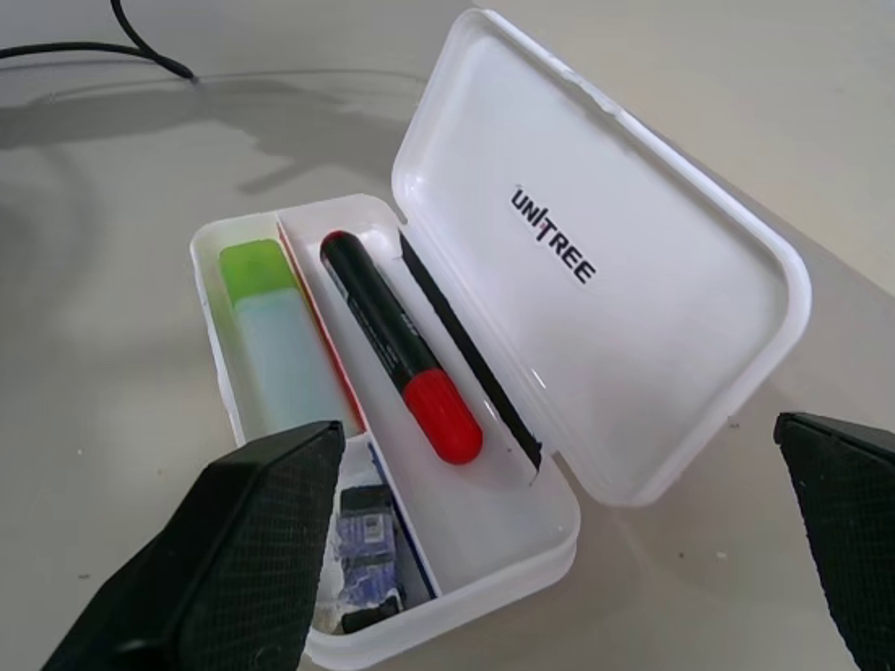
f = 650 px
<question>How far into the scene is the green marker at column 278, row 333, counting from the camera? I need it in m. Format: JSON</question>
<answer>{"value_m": 0.258}</answer>
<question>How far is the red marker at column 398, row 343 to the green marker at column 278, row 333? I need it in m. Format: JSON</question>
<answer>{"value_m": 0.049}</answer>
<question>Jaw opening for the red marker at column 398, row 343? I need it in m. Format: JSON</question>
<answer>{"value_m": 0.019}</answer>
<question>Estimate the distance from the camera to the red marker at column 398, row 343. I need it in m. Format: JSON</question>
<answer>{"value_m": 0.253}</answer>
